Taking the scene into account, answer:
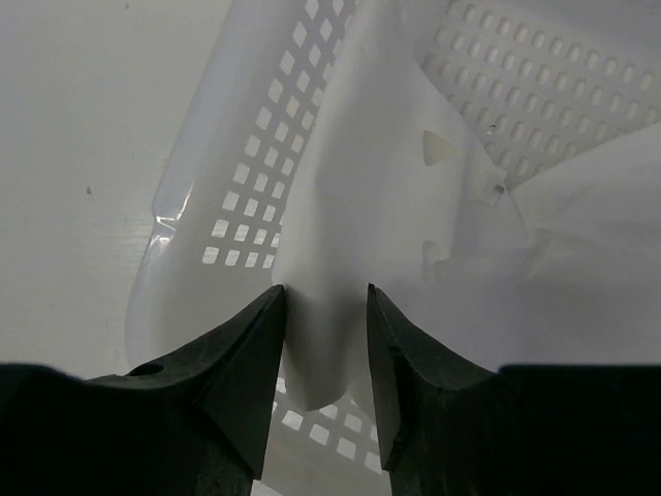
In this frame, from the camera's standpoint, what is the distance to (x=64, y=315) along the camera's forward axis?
9.63 inches

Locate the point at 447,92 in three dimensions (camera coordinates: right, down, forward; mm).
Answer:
(57, -81, 213)

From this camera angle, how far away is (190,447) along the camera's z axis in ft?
0.201

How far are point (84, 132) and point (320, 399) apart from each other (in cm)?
21.4

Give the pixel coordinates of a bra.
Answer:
(355, 195)

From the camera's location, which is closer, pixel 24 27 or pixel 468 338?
pixel 468 338

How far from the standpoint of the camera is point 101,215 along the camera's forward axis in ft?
0.789

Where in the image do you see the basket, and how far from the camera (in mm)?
(249,134), 228 mm

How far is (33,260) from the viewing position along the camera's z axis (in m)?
0.246

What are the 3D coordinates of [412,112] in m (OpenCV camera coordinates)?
(0.033, -0.061, 0.184)

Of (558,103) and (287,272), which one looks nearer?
(287,272)

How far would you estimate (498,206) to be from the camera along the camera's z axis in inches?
8.23

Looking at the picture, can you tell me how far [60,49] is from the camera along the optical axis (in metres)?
0.241

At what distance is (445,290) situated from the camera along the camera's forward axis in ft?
0.656

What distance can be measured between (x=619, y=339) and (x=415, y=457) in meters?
0.198

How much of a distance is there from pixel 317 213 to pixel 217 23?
0.522ft

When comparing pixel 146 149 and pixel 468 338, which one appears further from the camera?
pixel 146 149

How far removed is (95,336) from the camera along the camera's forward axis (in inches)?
9.55
